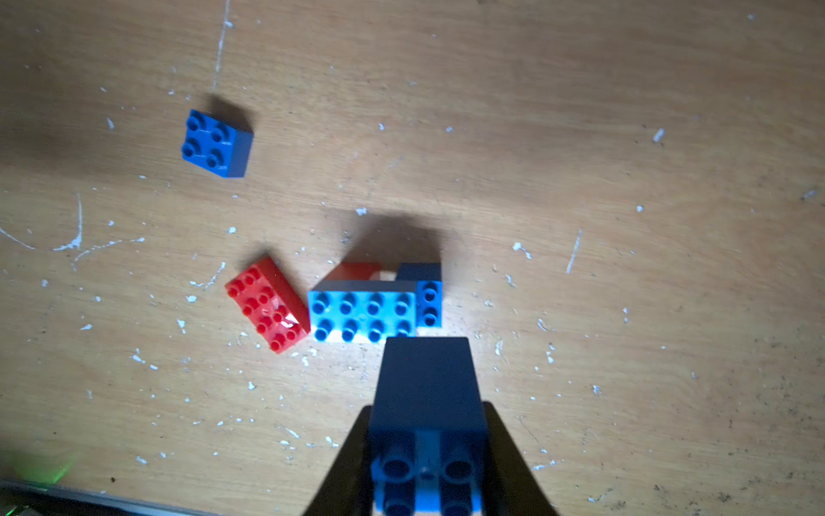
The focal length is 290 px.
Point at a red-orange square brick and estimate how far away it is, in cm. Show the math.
Position in the image: (357, 270)
Edges: (331, 271), (380, 271)
Span in the image = 380 - 331 = 49 px
Physical span: about 3.5 cm
Depth = focal length * physical span / span in the image = 290 * 3.5 / 49 = 20.7 cm
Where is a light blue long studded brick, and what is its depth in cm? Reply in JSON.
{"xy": [364, 312], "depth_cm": 16.9}
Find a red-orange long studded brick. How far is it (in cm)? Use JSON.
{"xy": [266, 304], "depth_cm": 21.3}
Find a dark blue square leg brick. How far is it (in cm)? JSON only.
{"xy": [429, 306], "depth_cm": 18.7}
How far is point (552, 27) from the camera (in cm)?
18.0
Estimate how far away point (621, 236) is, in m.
0.21
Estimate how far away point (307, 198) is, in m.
0.21
